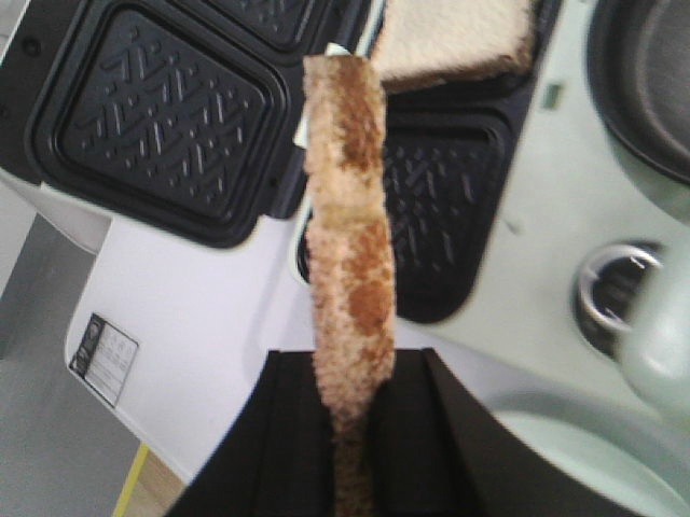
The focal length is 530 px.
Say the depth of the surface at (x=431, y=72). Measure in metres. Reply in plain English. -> The distance between the lens and the surface at (x=431, y=72) is 0.325 m.
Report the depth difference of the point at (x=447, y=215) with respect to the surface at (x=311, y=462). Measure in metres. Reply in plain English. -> Along the optical axis, the point at (x=447, y=215) lies beyond the surface at (x=311, y=462) by 0.211 m.
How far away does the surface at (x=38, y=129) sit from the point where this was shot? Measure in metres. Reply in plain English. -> The distance from the camera to the surface at (x=38, y=129) is 0.284 m.
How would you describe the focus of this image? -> The image is somewhat soft and blurred, particularly toward the right side.
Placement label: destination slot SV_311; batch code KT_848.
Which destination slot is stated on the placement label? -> The stated destination slot is SV_311.
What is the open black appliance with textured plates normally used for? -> Toasting sandwiches or similar food
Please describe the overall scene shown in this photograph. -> A dark gripper holds a slice of bread edge-on above a light-coloured surface. Beneath it is an open black appliance with textured plates, and another slice of bread rests on one of the plates. Part of a dark round pan and some pale, rounded items are visible toward the right.
